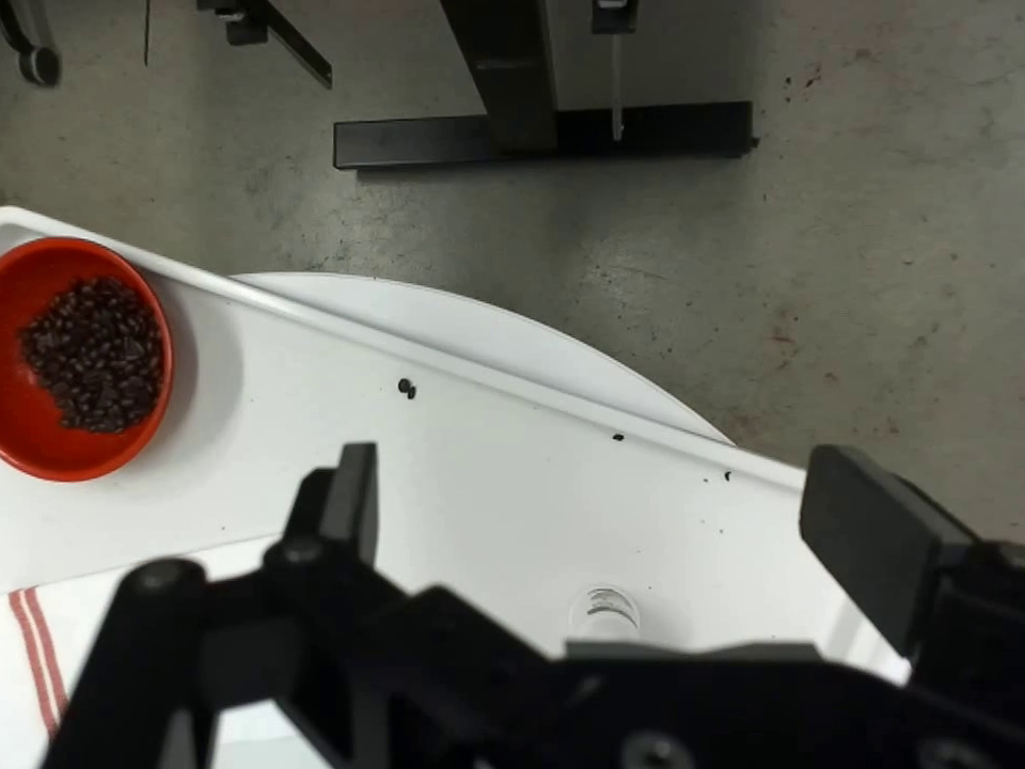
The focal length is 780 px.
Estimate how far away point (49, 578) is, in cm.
59.8
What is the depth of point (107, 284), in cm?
55.9
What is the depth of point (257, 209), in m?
1.34
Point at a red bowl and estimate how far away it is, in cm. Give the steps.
Pixel: (51, 452)
Edges: (63, 238), (63, 481)
Span in the image = 481 − 238 = 243 px
Actual span ≈ 16.4 cm
Depth = focal length × actual span / span in the image = 780 × 16.4 / 243 = 52.6 cm
